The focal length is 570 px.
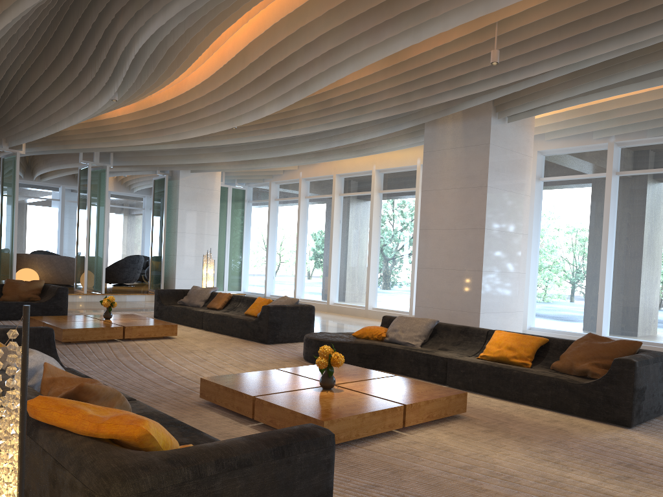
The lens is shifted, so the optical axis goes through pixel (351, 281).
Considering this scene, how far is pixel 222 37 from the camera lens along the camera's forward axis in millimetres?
7415

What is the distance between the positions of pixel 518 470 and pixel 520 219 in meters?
6.16

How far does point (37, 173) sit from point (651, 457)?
18880 mm

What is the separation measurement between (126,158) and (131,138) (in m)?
3.01

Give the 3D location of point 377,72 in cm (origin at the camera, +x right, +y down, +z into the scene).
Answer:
(37, -294, 808)

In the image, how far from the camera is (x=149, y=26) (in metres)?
5.96

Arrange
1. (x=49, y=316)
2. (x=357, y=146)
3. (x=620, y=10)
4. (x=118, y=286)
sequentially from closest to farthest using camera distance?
1. (x=620, y=10)
2. (x=49, y=316)
3. (x=357, y=146)
4. (x=118, y=286)

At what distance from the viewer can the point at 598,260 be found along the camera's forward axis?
990cm

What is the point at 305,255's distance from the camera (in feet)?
51.3

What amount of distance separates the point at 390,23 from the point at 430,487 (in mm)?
4594

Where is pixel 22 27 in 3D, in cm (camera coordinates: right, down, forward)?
(-385, -298, 673)

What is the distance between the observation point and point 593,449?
4.12 meters

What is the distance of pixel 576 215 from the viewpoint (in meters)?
10.2

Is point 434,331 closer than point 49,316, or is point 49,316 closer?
point 434,331

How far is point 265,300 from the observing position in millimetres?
9497

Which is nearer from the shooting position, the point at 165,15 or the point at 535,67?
the point at 165,15

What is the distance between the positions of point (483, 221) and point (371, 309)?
18.4 feet

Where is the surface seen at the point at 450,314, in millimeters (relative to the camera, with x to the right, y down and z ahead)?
(1531, 514, 8885)

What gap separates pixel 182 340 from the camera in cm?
839

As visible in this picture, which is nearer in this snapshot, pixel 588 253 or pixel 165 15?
pixel 165 15

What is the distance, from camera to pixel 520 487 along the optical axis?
3319 millimetres

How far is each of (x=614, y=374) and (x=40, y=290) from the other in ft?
31.8

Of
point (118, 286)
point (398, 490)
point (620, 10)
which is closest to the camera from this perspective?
point (398, 490)
